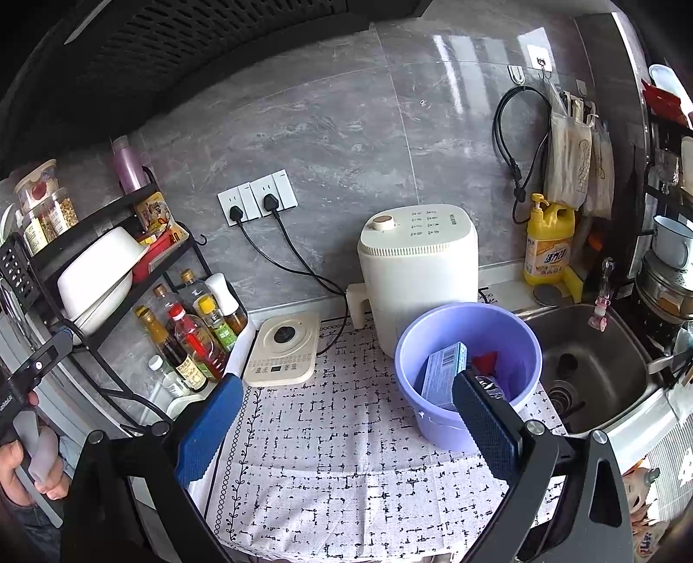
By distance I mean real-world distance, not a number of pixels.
Input: Find the distance between pixel (349, 144) and pixel (507, 100). Tell me briefly.
Output: Around 375 mm.
Input: What's the z-distance of pixel (354, 401) from the camera? Tell me briefly.
Output: About 477 mm.
Input: Please identify which of pixel (571, 279) and pixel (507, 100) is nearest the camera. Answer in a sentence.
Output: That's pixel (507, 100).
Input: Say the depth of pixel (485, 237). Tell me briefly.
Output: Depth: 582 mm.
Input: How far does the camera sit from pixel (349, 144)? Tell me briefly.
Output: About 479 mm from the camera.
